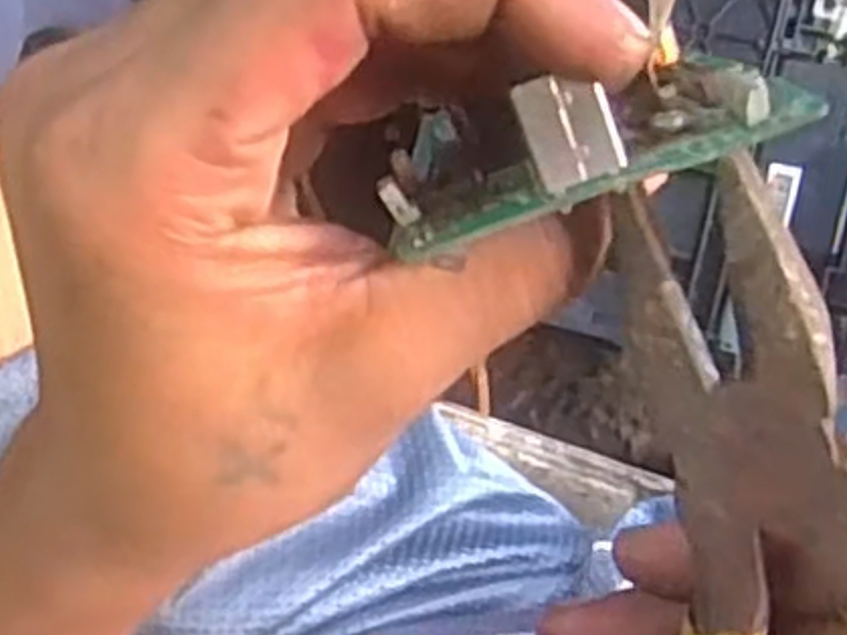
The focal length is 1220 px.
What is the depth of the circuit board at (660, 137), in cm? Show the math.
Endpoints: (389, 245), (825, 100)
Real size ≈ 6.5 cm
Apparent size = √((825 - 389)² + (245 - 100)²) = 459 px
Distance = focal length · real size / apparent size = 1220 · 6.5 / 459 = 17.3 cm
